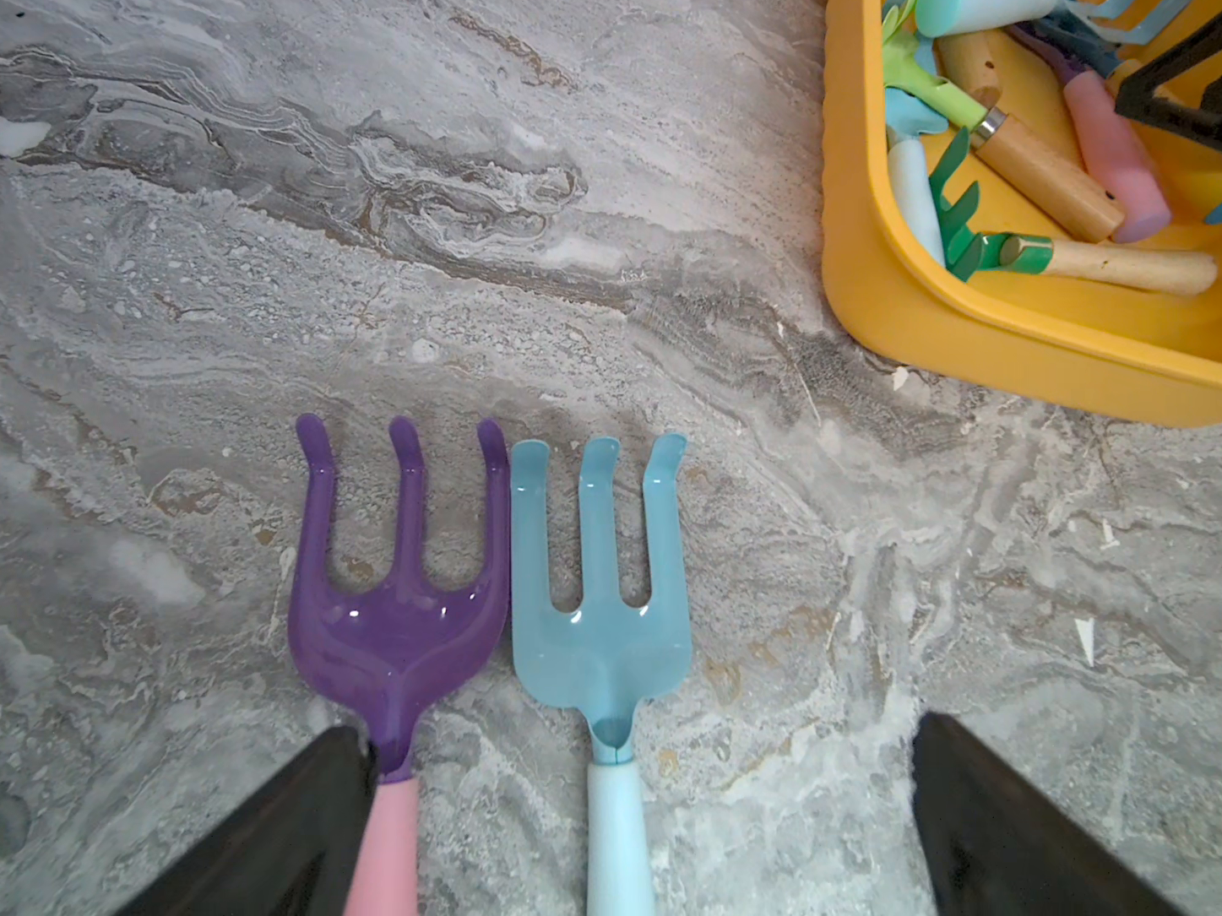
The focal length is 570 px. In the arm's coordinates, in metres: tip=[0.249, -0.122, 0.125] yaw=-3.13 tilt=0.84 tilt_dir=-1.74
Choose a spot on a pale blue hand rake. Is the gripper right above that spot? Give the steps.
Pale blue hand rake: at (598, 657)
Spot straight below the gripper: (577, 694)
Error right in the image ≈ 0.007 m
Error up in the image ≈ 0.010 m
Image right, in the arm's axes = (cos(yaw), sin(yaw)) = (cos(-3.13), sin(-3.13)) = (-1.000, -0.012)
Image up, in the arm's axes = (-sin(yaw), cos(yaw)) = (0.012, -1.000)
Move = error right * image right + error up * image up = 0.007 * (-1.000, -0.012) + 0.010 * (0.012, -1.000) = (-0.007, -0.010) m
New position = tip + move = (0.249, -0.122) + (-0.007, -0.010) = (0.242, -0.132) m
Distance to move = sqrt((-0.007)^2 + (-0.010)^2) = 0.012 m
Lined up (within 0.02 m)? 0.012 < 0.02, so yes
